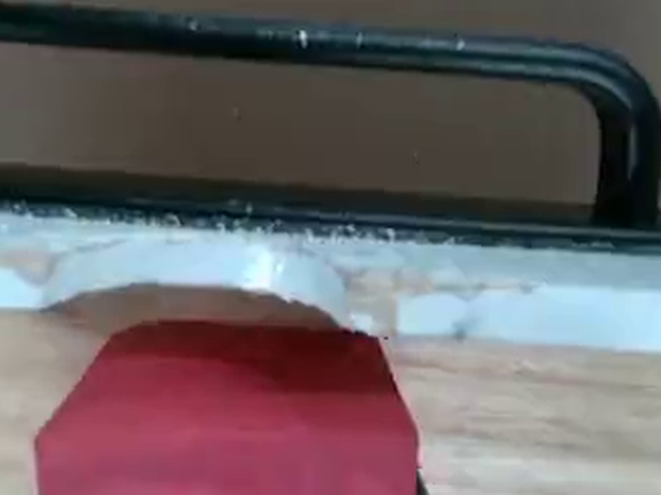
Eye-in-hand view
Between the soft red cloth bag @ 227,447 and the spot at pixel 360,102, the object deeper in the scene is the spot at pixel 360,102.
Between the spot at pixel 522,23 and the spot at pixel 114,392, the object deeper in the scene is the spot at pixel 522,23.
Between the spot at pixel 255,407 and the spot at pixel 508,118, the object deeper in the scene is the spot at pixel 508,118.
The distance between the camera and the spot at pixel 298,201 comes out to 13.3 cm.
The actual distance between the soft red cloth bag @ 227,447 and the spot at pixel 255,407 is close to 0.9 cm.
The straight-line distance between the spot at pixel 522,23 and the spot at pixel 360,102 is 6.4 cm.
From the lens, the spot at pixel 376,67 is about 13.3 cm away.
